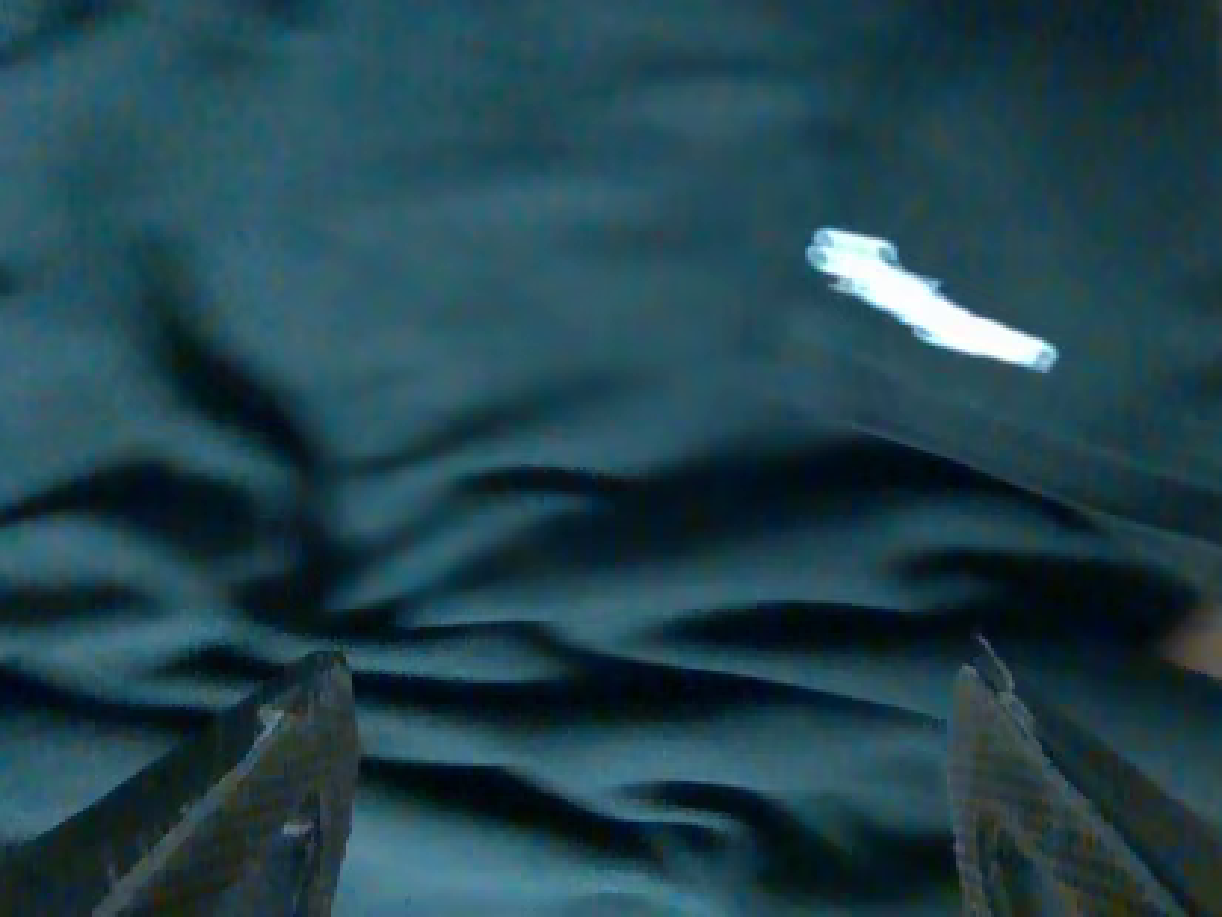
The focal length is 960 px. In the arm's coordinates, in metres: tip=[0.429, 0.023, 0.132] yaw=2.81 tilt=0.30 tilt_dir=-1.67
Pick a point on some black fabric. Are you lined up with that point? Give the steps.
Black fabric: pixel (291, 173)
Spot straight below the gripper: (697, 441)
Error right in the image ~ -0.100 m
Error up in the image ~ 0.065 m
Image right, in the arm's axes = (cos(yaw), sin(yaw)) = (cos(2.81), sin(2.81)) = (-0.946, 0.326)
Image up, in the arm's axes = (-sin(yaw), cos(yaw)) = (-0.326, -0.946)
Move = error right * image right + error up * image up = -0.100 * (-0.946, 0.326) + 0.065 * (-0.326, -0.946) = (0.073, -0.094) m
New position = tip + move = (0.429, 0.023) + (0.073, -0.094) = (0.502, -0.071) m
Distance to move = sqrt(0.073**2 + (-0.094)**2) = 0.119 m
Lined up (within 0.02 m)? 0.119 >= 0.02, so no
